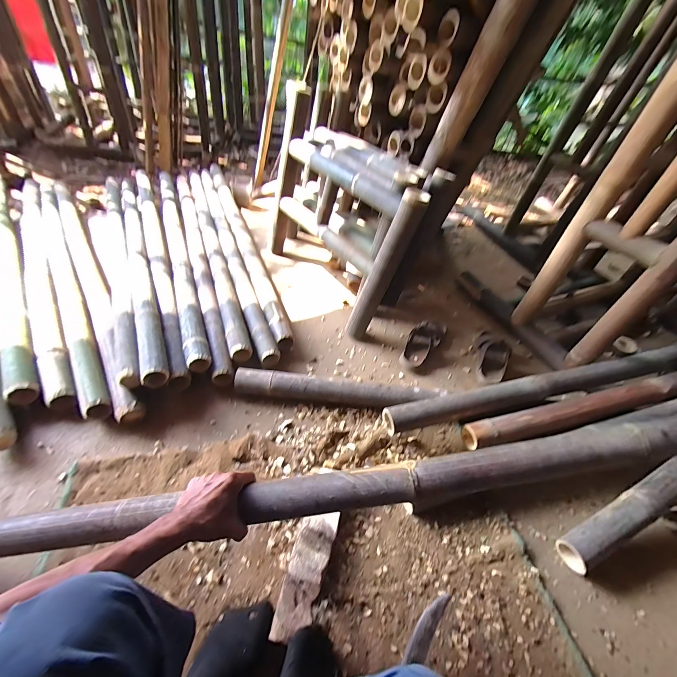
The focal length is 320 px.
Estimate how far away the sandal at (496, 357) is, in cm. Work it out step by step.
Endpoints: (490, 332), (490, 383)
Actual span ≈ 17.8 cm
Span in the image = 383 − 332 = 51 px
Distance from the camera = focal length × actual span ÷ span in the image = 320 × 17.8 ÷ 51 = 111.7 cm
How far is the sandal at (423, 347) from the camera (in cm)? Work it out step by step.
Endpoints: (438, 323), (403, 366)
Actual span ≈ 19.5 cm
Span in the image = √((438 − 403)² + (366 − 323)²) = 55 px
Distance from the camera = focal length × actual span ÷ span in the image = 320 × 19.5 ÷ 55 = 113.5 cm
